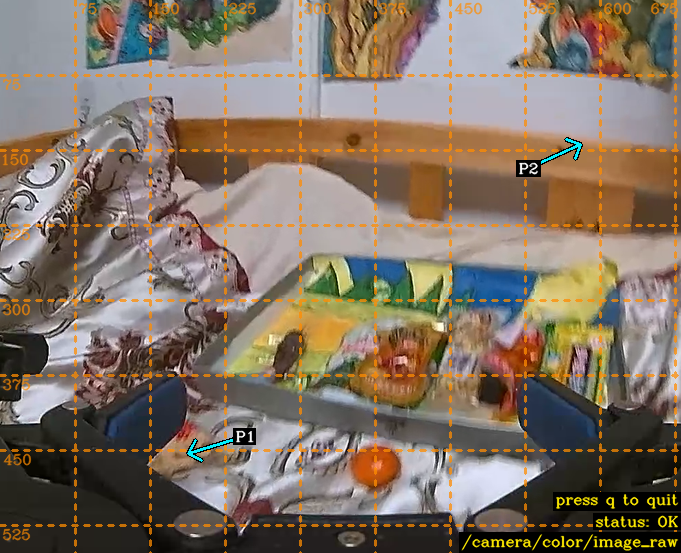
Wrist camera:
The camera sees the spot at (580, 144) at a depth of 58.8 cm.
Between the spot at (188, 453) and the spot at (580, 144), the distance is 56.5 cm.
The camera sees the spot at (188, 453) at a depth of 34.9 cm.
